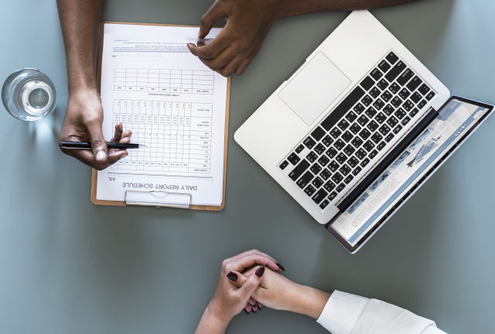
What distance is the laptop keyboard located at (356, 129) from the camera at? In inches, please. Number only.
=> 35.9
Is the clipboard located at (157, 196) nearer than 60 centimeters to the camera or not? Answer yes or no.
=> no
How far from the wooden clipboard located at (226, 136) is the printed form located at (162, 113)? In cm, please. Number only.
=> 11.9
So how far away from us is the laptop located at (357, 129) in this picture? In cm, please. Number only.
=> 91.2
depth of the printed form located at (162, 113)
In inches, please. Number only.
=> 37.0
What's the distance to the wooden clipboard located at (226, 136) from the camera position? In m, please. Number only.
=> 0.937
